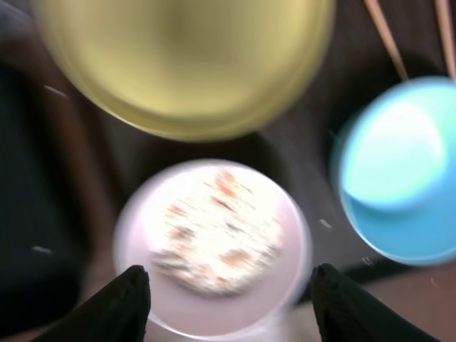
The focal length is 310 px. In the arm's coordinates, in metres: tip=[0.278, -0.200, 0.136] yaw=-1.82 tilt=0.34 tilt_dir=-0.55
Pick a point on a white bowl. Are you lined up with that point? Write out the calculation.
White bowl: at (217, 228)
Where the gripper would land: (207, 195)
Gap right in the picture ≈ 0.007 m
Gap up in the picture ≈ -0.026 m
Picture right, in the arm's axes = (cos(yaw), sin(yaw)) = (cos(-1.82), sin(-1.82)) = (-0.247, -0.969)
Picture up, in the arm's axes = (-sin(yaw), cos(yaw)) = (0.969, -0.247)
Move = gap right * picture right + gap up * picture up = 0.007 * (-0.247, -0.969) + (-0.026) * (0.969, -0.247) = (-0.027, 0.000) m
New position = tip + move = (0.278, -0.200) + (-0.027, 0.000) = (0.251, -0.200) m
Length of the move = sqrt((-0.027)^2 + 0.000^2) = 0.027 m
Lined up (within 0.02 m)? 0.027 >= 0.02, so no
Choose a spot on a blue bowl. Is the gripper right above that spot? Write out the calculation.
Blue bowl: at (424, 171)
Where the gripper would land: (207, 195)
Gap right in the picture ≈ 0.170 m
Gap up in the picture ≈ 0.016 m
Picture right, in the arm's axes = (cos(yaw), sin(yaw)) = (cos(-1.82), sin(-1.82)) = (-0.247, -0.969)
Picture up, in the arm's axes = (-sin(yaw), cos(yaw)) = (0.969, -0.247)
Move = gap right * picture right + gap up * picture up = 0.170 * (-0.247, -0.969) + 0.016 * (0.969, -0.247) = (-0.026, -0.169) m
New position = tip + move = (0.278, -0.200) + (-0.026, -0.169) = (0.252, -0.369) m
Length of the move = sqrt((-0.026)^2 + (-0.169)^2) = 0.171 m
Lined up (within 0.02 m)? 0.171 >= 0.02, so no
